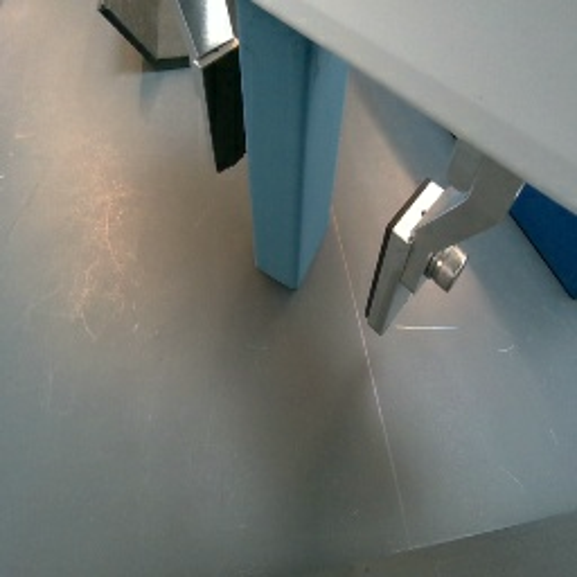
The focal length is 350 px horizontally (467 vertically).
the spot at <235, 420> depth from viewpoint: 15.0 cm
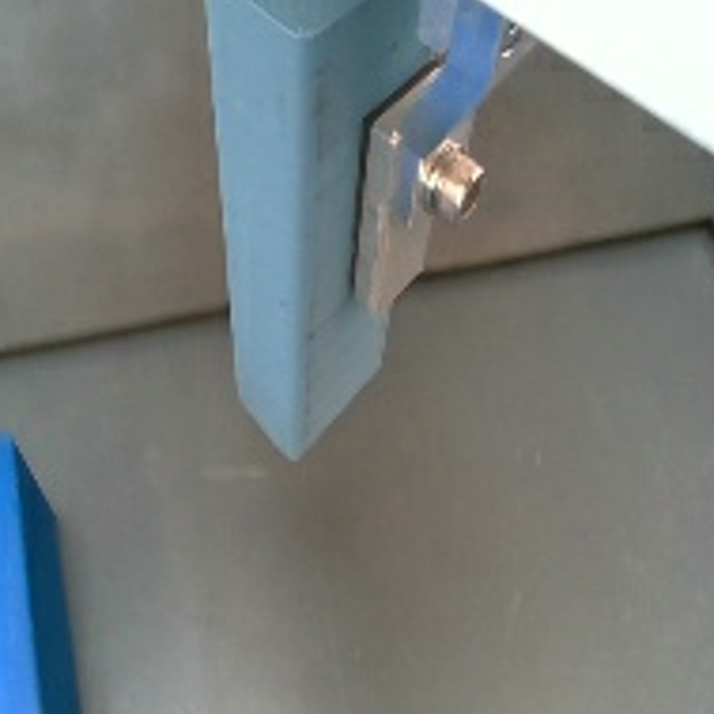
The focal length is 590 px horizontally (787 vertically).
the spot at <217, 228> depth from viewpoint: 28.7 cm
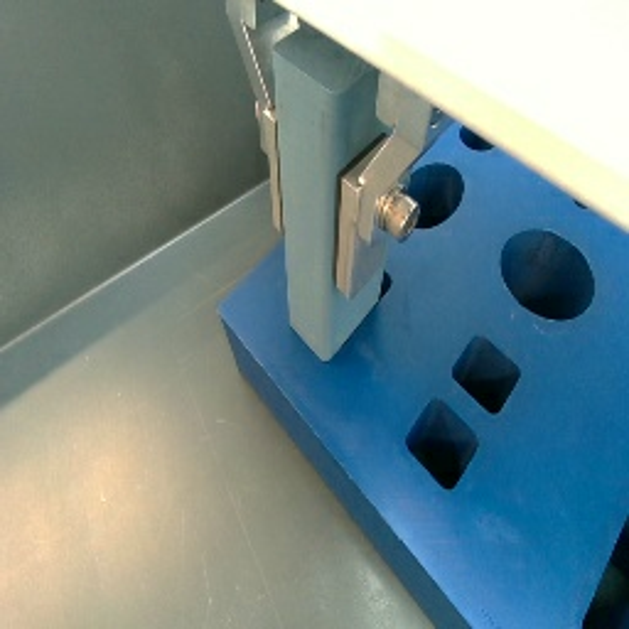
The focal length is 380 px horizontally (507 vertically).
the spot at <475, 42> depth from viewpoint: 6.5 cm
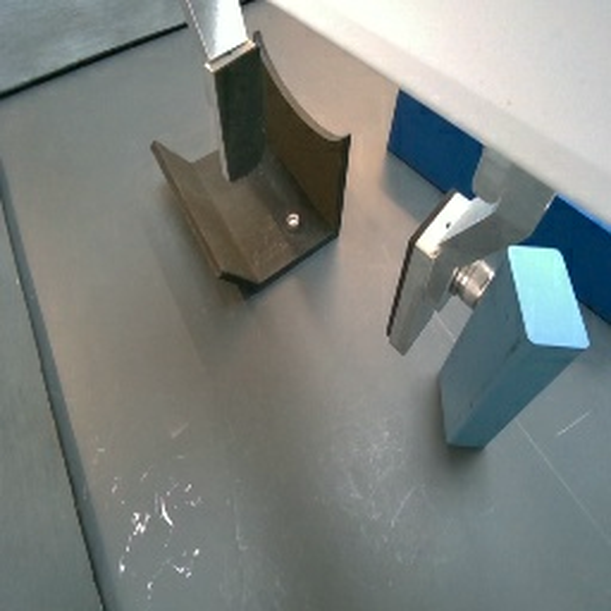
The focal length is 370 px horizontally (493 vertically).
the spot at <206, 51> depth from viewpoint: 14.5 cm
